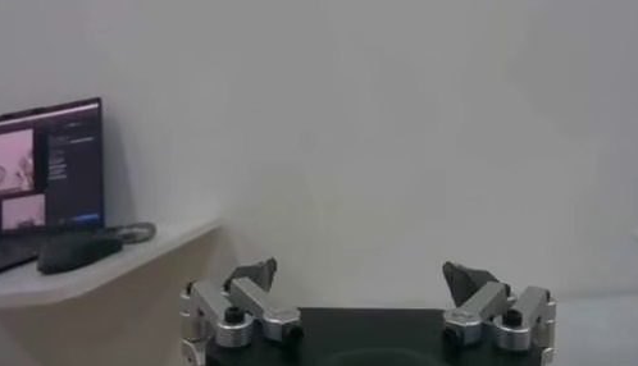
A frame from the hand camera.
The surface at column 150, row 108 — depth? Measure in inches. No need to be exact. It's 33 inches away.
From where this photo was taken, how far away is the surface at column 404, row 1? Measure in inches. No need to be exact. 27 inches or so.
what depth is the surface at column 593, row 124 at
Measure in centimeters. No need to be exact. The camera is 62 centimeters from the surface at column 593, row 124.
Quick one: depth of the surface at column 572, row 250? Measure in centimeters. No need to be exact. I'd say 65 centimeters.
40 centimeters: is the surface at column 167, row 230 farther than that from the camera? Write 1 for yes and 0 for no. 1
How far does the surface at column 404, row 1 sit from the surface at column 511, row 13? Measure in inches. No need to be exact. 7 inches
